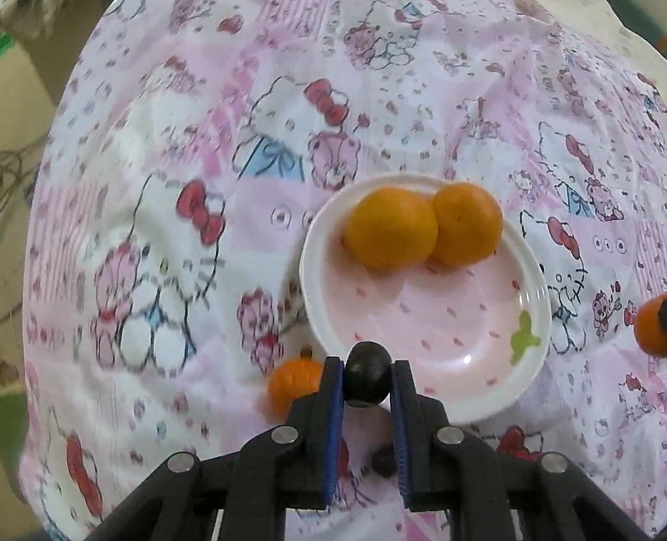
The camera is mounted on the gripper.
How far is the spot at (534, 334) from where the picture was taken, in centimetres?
Looks like 22.9 centimetres.
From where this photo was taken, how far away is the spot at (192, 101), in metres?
Somewhere near 0.254 metres.
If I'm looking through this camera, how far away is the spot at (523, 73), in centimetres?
Looks like 36.5 centimetres.
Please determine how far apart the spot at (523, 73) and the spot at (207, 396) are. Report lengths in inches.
Straight line: 20.4 inches.
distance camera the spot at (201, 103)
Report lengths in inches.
Approximately 10.1 inches.
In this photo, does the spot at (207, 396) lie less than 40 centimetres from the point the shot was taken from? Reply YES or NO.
YES
